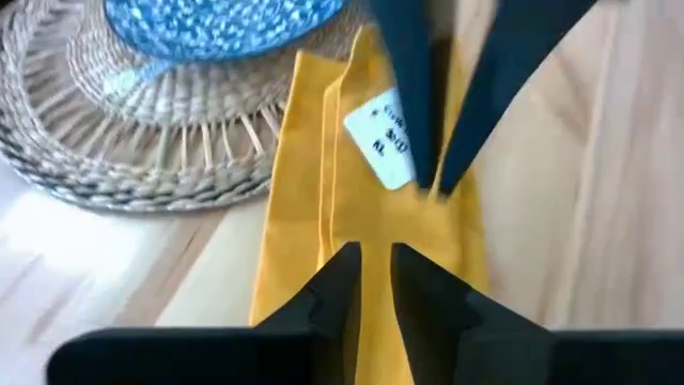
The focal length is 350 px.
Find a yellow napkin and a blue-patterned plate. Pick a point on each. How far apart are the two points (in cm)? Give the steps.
Yellow napkin: at (374, 215), depth ≈ 17.4 cm
Blue-patterned plate: at (184, 31), depth ≈ 25.2 cm
Gap in the image plane ≈ 18.6 cm
Depth gap = 25.2 - 17.4 = 7.8 cm
Straight-line distance = √(gap in the image plane² + depth gap²) = √(18.6² + 7.8²) = 20.2 cm
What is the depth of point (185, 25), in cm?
25.3
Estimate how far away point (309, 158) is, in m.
0.191
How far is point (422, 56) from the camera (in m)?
0.089
